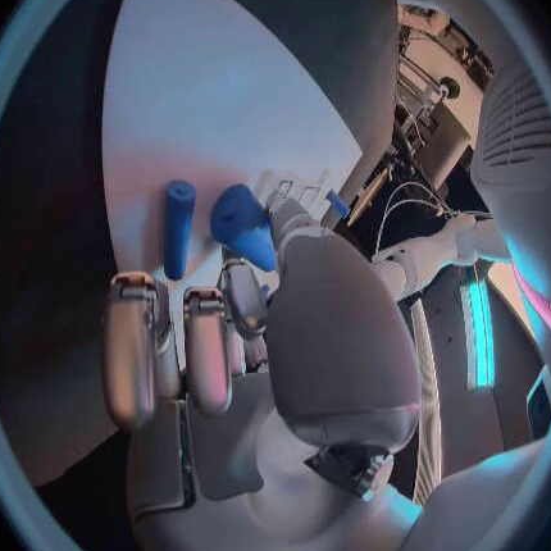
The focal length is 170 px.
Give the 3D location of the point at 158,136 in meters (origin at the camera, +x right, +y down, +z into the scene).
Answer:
(-0.049, -0.046, 0.052)

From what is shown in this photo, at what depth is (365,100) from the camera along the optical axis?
157 millimetres

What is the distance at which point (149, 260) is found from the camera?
8.9cm

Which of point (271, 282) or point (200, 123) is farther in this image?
point (271, 282)

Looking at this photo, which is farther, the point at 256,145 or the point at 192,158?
the point at 256,145

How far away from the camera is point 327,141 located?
0.16 metres

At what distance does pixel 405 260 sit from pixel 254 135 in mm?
419

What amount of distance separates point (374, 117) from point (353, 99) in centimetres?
13.0

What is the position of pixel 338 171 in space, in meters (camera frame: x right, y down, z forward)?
(0.102, -0.134, 0.245)

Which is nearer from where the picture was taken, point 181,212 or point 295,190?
point 181,212

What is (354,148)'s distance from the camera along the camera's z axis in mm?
234

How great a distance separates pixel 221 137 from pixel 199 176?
20 mm

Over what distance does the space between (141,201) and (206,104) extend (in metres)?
0.05

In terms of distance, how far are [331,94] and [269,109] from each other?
0.07 m

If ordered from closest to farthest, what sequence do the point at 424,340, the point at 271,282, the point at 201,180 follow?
the point at 201,180, the point at 271,282, the point at 424,340

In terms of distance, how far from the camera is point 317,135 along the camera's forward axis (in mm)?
139

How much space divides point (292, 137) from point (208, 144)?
0.241 feet

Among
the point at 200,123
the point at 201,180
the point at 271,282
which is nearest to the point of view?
the point at 200,123

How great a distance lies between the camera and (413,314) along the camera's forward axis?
265.7 centimetres

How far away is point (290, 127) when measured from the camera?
108 mm

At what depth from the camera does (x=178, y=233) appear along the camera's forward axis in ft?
0.25

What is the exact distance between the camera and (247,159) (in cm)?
10.2

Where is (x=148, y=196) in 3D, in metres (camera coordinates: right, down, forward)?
(-0.061, -0.030, 0.066)
